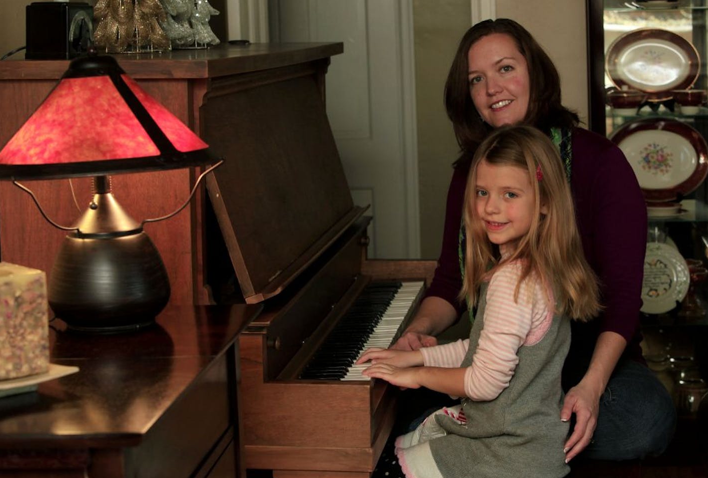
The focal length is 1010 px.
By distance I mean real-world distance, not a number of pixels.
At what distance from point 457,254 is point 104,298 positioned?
1.19 m

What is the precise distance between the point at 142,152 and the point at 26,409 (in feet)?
1.48

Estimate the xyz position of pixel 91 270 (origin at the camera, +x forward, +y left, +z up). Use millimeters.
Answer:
(1659, 432, -52)

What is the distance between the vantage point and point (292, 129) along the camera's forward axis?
8.91ft

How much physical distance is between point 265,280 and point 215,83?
16.5 inches

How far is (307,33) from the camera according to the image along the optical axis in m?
4.66

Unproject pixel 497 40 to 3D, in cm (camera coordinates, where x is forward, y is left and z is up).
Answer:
(249, -35, 49)

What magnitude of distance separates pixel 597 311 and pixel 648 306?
1.78 m

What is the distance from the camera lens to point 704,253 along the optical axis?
12.4 feet

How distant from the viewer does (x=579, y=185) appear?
7.85 ft

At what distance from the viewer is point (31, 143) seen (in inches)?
61.3

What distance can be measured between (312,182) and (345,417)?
972mm

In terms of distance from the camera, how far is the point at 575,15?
3816 millimetres

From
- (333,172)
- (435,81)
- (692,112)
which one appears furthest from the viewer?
(435,81)

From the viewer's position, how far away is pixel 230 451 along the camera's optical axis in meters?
1.82

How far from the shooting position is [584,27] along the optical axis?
3818 mm

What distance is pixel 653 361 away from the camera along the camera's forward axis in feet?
12.7

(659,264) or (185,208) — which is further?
(659,264)

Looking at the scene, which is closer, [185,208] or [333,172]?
[185,208]

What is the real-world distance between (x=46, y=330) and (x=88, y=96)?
0.39 meters

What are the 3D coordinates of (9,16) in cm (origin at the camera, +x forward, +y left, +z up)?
(233, 80, 51)

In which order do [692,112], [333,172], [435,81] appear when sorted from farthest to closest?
[435,81] → [692,112] → [333,172]
